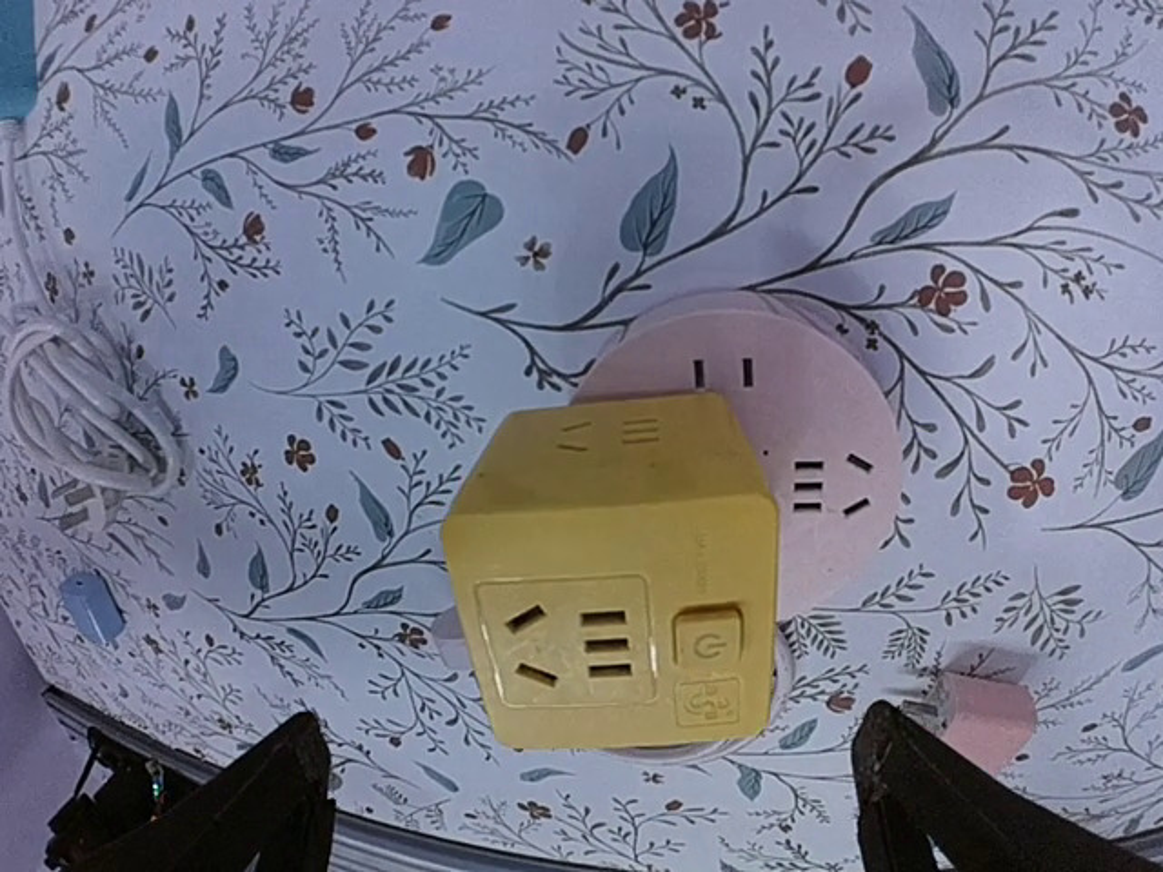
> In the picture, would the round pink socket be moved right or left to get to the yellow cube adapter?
left
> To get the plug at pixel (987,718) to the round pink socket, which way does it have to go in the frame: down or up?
up
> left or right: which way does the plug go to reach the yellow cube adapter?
left
